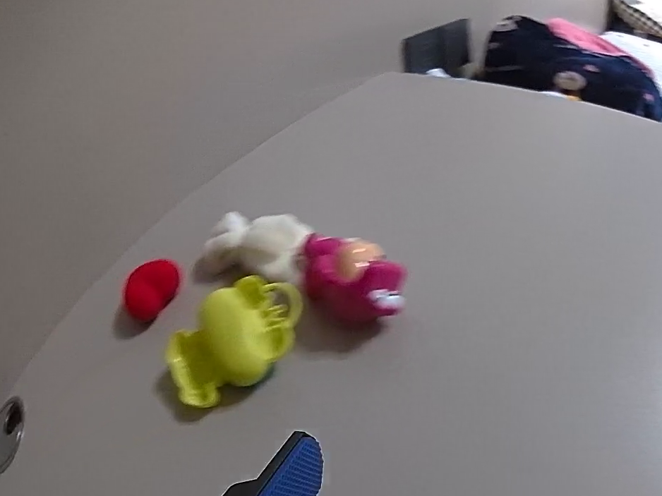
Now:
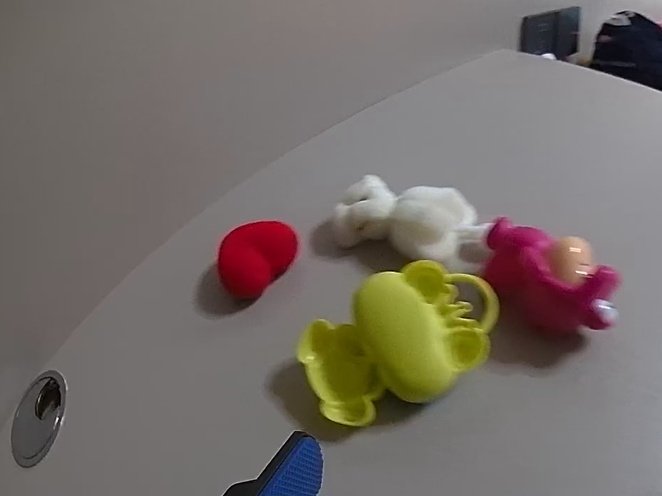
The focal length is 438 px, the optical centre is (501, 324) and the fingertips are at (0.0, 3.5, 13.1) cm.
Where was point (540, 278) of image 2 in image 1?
[326, 277]
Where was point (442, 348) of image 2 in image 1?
[256, 341]
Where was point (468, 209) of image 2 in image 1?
[301, 231]
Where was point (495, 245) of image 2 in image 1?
[309, 257]
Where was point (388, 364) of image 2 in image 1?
[218, 357]
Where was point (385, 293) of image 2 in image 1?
[216, 304]
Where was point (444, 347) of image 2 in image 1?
[259, 341]
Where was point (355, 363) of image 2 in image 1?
[204, 359]
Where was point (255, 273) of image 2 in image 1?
[150, 302]
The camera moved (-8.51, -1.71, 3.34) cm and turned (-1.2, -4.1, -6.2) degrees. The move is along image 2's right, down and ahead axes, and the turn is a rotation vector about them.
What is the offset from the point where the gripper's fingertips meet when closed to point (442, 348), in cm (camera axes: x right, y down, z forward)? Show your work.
Same point in image 1: (256, 341)
Lens distortion: too large to triangulate
Depth by eye ≈ 16.7 cm
Right of the camera = (x - centre x) × depth / focal length = (442 - 501) × 16.7 / 438 = -2.2 cm
Down from the camera = (y - centre y) × depth / focal length = (348 - 324) × 16.7 / 438 = 0.9 cm
From the fingertips = (right, down, depth) - fingertips = (-2.2, 0.9, 16.7) - (0.0, 3.5, 13.1) = (-2.2, -2.6, 3.6) cm
Would closing now pinch that exact spot? no
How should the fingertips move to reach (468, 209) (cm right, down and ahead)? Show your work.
Same point in image 1: (301, 231)
Lens distortion: too large to triangulate
Depth by eye ≈ 23.2 cm
Right of the camera = (x - centre x) × depth / focal length = (468 - 501) × 23.2 / 438 = -1.7 cm
Down from the camera = (y - centre y) × depth / focal length = (209 - 324) × 23.2 / 438 = -6.1 cm
From the fingertips = (right, down, depth) - fingertips = (-1.7, -6.1, 23.2) - (0.0, 3.5, 13.1) = (-1.7, -9.6, 10.1) cm
Would closing now pinch that exact spot? no
